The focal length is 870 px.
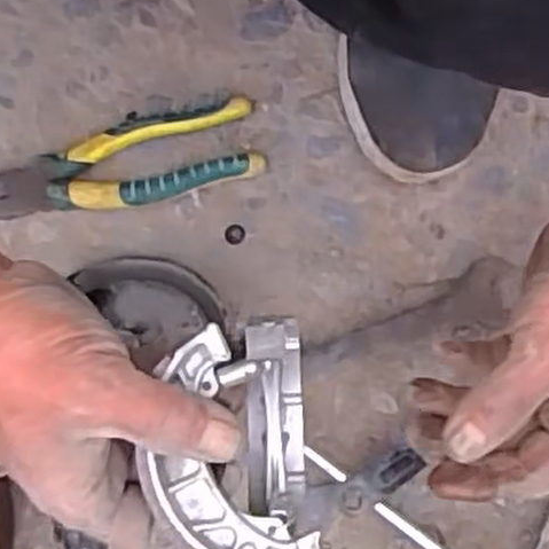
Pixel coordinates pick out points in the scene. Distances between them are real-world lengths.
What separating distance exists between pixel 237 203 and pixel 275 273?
51 mm

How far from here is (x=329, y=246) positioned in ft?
1.805

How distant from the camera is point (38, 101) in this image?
565 millimetres

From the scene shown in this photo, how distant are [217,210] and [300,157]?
0.064m

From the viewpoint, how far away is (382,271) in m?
0.552

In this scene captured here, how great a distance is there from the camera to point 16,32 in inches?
22.50

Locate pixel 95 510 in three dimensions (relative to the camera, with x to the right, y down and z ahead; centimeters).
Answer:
(-6.7, 8.7, 33.9)

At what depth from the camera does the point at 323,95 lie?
56.4cm

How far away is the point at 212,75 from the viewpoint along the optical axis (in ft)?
1.871

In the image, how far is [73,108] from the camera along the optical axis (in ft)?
1.851

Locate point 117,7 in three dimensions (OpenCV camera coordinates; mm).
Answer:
(-106, -181, 576)

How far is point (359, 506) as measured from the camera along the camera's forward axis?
507 mm

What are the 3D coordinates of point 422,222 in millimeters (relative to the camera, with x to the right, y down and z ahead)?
(95, -34, 556)

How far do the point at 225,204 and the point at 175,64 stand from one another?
103 millimetres

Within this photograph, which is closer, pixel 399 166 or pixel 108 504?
pixel 108 504

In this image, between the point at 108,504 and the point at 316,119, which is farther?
the point at 316,119

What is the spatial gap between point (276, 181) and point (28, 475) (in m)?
0.277

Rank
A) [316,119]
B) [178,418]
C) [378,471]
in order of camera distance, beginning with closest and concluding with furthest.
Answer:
1. [178,418]
2. [378,471]
3. [316,119]

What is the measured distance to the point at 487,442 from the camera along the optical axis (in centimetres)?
37.3

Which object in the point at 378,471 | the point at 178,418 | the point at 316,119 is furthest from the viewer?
the point at 316,119

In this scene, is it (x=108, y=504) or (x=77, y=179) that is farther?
(x=77, y=179)

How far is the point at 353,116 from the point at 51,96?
0.652ft

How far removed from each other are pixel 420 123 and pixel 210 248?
152mm
